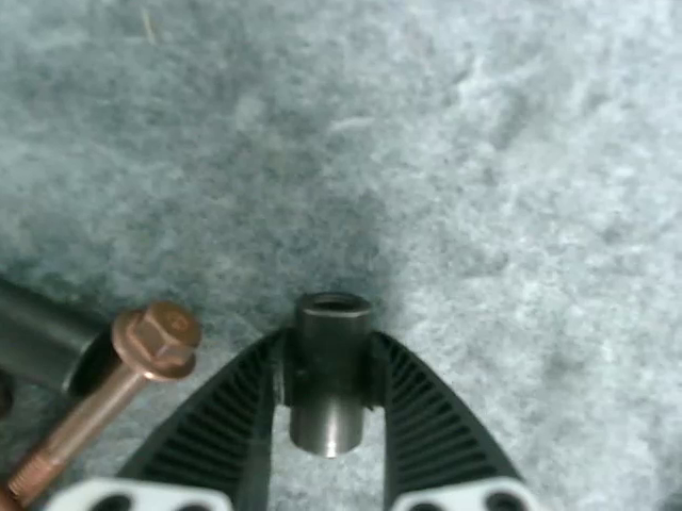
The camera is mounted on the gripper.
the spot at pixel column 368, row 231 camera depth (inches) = 4.5
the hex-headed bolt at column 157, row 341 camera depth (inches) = 4.1
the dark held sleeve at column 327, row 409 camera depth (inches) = 4.3
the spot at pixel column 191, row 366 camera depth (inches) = 4.4
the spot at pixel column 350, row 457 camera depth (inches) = 4.9
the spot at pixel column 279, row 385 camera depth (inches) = 4.3
